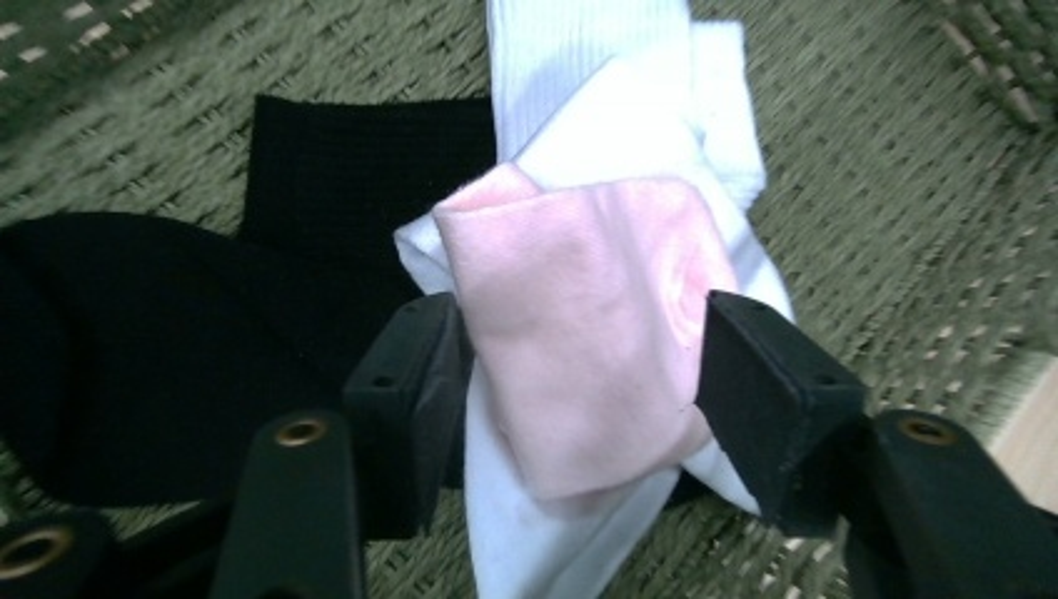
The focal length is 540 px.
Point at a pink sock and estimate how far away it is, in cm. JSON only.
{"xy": [590, 265], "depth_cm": 13.1}
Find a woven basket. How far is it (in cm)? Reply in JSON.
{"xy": [904, 215], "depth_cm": 22.7}
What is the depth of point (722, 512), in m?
0.193
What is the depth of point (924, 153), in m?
0.233
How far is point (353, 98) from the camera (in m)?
0.178
